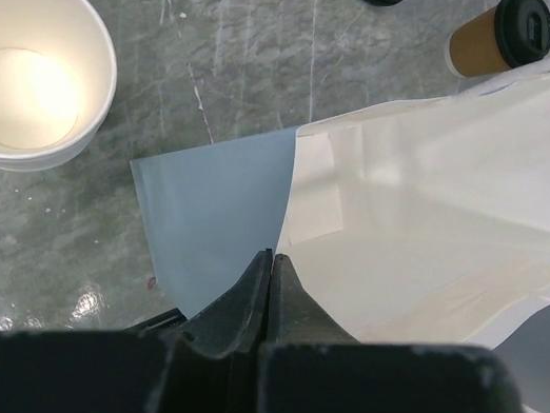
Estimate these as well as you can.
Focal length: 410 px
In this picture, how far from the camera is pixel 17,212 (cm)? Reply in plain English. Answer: From the lens, pixel 17,212 is about 32.8 centimeters away.
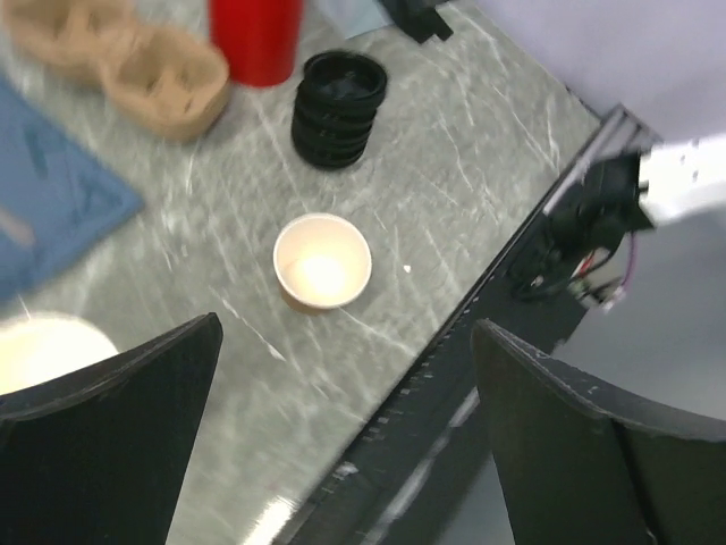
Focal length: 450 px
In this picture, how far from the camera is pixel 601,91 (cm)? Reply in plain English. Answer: From the lens, pixel 601,91 is about 71.0 centimeters away.
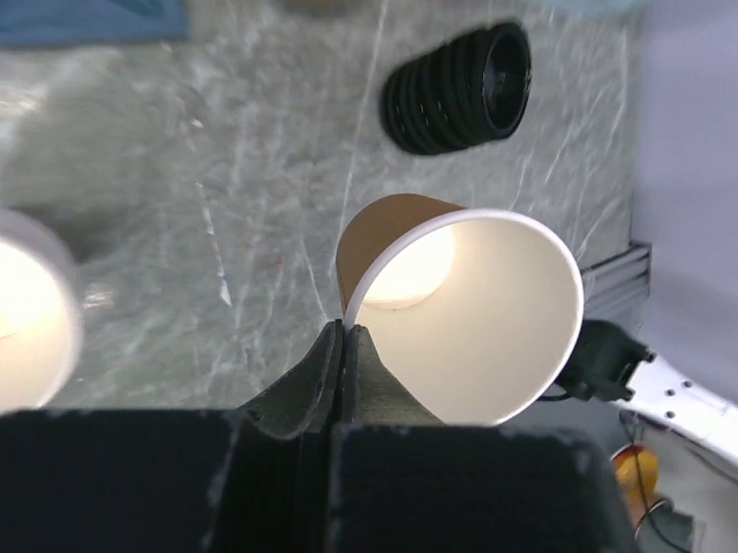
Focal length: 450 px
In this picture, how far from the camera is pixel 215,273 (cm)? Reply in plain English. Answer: From the lens, pixel 215,273 is about 38.0 centimeters away.
